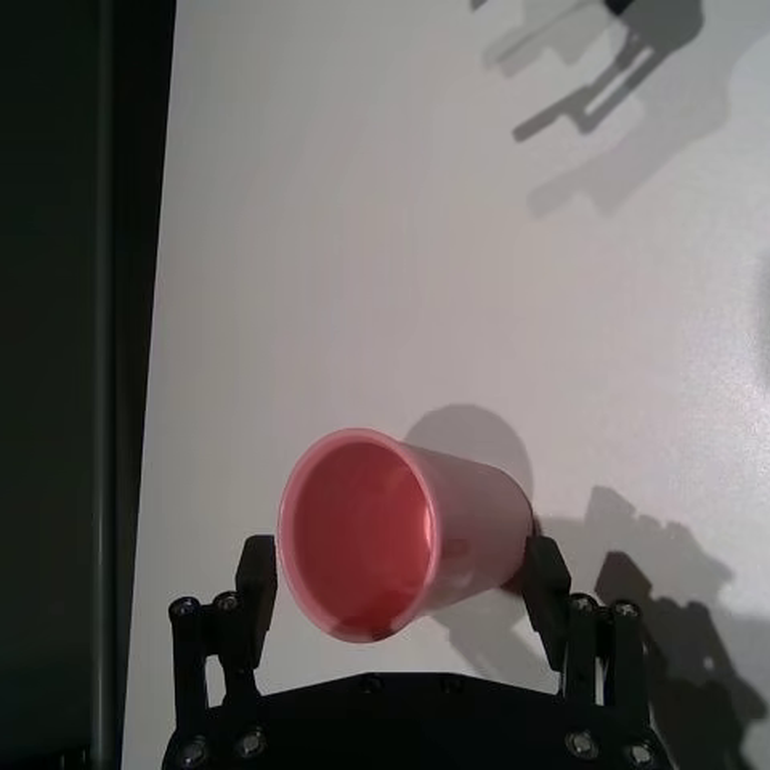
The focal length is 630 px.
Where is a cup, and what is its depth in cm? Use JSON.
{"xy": [395, 530], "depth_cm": 24.4}
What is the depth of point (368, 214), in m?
0.328
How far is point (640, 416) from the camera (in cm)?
22.3
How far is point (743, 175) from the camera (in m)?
0.213
